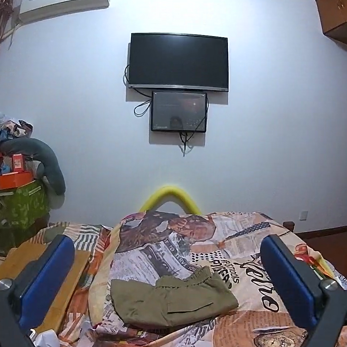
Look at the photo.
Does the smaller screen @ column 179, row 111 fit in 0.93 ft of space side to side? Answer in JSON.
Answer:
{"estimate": false}
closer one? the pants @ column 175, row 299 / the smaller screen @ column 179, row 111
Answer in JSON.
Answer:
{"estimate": "pants"}
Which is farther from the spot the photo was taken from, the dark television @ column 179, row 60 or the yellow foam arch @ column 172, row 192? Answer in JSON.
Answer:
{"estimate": "yellow foam arch"}
